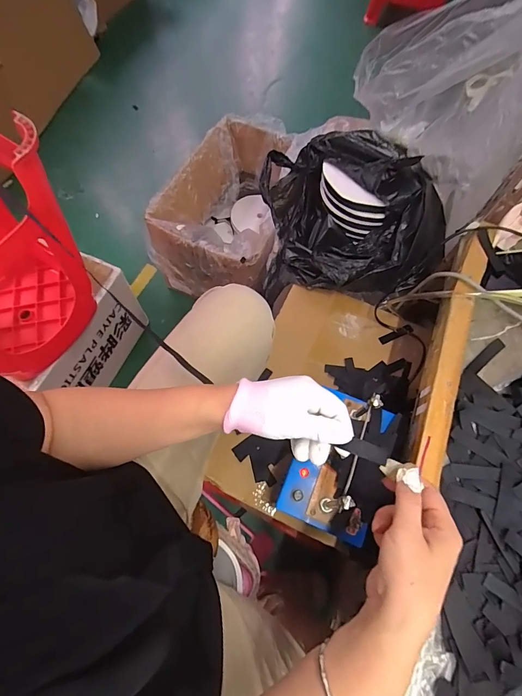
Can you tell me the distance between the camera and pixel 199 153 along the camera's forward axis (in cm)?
106.8

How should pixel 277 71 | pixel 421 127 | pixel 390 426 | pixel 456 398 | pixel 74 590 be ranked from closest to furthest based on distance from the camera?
pixel 74 590 → pixel 456 398 → pixel 390 426 → pixel 421 127 → pixel 277 71

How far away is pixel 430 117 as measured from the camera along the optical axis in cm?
63.2

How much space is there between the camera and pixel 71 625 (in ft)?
0.65

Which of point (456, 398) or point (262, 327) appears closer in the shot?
point (456, 398)

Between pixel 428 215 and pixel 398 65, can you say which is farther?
pixel 428 215

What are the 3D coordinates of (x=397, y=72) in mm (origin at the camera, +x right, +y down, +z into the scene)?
(197, -399, 518)

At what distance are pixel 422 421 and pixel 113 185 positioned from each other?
4.841 ft

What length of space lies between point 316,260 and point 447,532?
0.51 metres

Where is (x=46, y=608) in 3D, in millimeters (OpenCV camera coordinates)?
(-116, 140, 193)

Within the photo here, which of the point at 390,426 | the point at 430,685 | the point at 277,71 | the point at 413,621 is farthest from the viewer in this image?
the point at 277,71

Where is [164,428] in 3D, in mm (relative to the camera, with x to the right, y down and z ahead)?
(-96, 80, 359)

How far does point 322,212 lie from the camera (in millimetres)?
756

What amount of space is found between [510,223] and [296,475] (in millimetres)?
485

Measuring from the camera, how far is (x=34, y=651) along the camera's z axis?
17.8 cm

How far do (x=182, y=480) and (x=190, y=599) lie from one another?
16.6cm

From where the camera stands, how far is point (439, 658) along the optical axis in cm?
34.1

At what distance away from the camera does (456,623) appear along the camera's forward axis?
35.2 centimetres

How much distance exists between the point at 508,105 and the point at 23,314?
101.2 centimetres

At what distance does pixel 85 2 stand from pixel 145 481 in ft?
7.21

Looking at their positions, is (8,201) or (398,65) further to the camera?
(8,201)

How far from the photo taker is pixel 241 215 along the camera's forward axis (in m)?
1.29

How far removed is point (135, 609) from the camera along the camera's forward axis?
245mm
